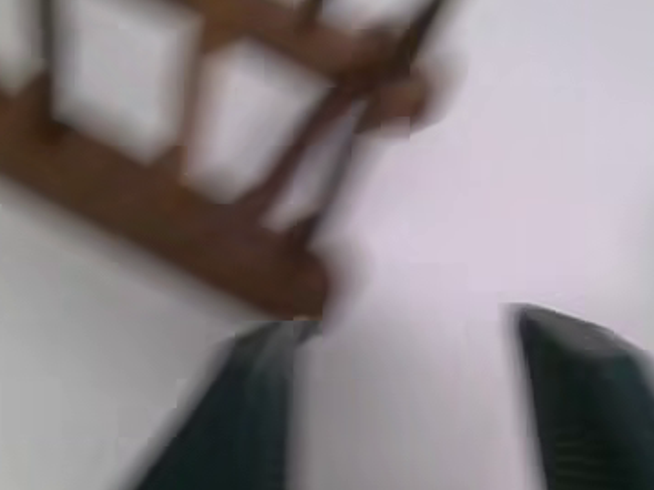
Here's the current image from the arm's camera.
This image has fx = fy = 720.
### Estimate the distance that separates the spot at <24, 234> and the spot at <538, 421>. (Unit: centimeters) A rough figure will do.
Roughly 16 cm.

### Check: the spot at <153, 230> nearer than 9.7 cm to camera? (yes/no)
No.

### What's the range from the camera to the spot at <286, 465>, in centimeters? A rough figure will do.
Roughly 7 cm.

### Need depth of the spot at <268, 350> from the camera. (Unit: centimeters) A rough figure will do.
Roughly 8 cm.

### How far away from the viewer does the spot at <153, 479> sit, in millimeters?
Roughly 65 mm.

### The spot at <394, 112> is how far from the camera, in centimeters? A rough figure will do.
Roughly 17 cm.

